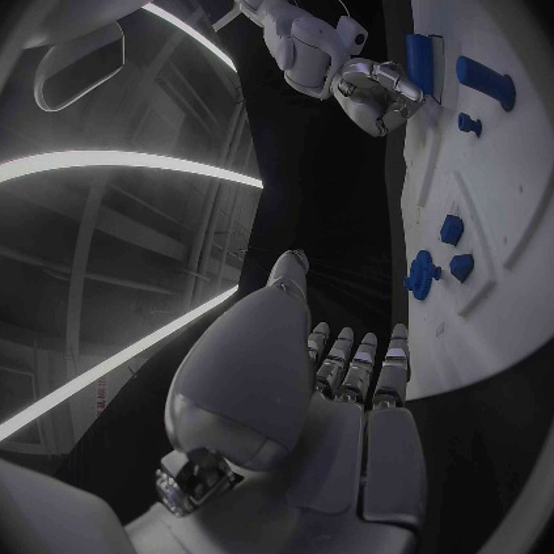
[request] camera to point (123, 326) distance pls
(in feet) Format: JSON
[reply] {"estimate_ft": 6.1}
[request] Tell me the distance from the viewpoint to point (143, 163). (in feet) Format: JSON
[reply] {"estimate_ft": 3.8}
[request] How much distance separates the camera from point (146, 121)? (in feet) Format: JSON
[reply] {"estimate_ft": 5.6}
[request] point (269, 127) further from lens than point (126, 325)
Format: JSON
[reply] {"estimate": false}
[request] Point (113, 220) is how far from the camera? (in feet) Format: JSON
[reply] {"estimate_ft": 4.8}
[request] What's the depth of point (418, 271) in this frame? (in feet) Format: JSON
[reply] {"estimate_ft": 0.7}
